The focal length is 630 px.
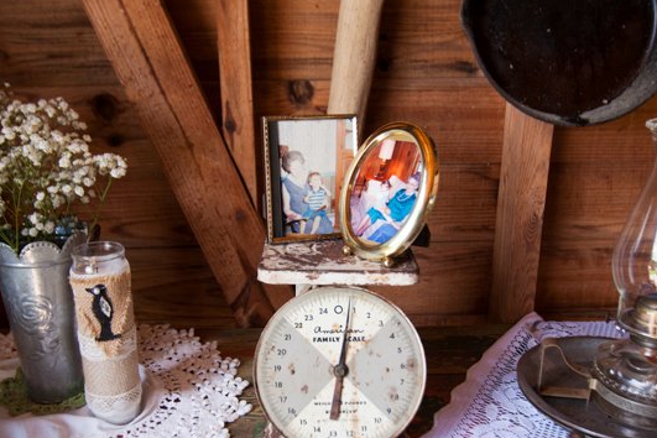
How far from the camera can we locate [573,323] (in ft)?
4.24

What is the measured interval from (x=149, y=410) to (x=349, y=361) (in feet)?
1.16

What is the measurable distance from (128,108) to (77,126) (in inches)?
11.0

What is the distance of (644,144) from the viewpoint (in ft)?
4.43

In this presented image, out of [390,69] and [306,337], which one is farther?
[390,69]

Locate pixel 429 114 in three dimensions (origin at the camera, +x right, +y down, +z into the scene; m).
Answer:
(0.21, -0.21, 1.31)

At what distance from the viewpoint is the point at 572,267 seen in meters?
1.42

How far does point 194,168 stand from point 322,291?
1.63 feet

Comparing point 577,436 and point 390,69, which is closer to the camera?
point 577,436

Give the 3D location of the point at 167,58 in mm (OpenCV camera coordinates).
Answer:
(-293, -290, 1165)

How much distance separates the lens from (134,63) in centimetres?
116

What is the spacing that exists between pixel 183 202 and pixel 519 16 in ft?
2.28

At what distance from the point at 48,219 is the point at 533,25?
85 centimetres

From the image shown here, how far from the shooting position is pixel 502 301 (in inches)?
53.6

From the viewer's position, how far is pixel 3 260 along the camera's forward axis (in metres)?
0.91

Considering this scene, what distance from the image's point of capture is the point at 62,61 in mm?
1240

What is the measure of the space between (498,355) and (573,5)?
619 millimetres

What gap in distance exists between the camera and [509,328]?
1.31m

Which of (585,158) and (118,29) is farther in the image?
(585,158)

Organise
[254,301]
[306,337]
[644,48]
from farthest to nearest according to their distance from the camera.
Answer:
[254,301], [644,48], [306,337]

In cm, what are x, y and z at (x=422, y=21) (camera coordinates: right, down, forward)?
(18, -38, 125)

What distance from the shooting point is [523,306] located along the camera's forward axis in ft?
4.46

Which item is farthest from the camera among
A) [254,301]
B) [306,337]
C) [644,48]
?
[254,301]
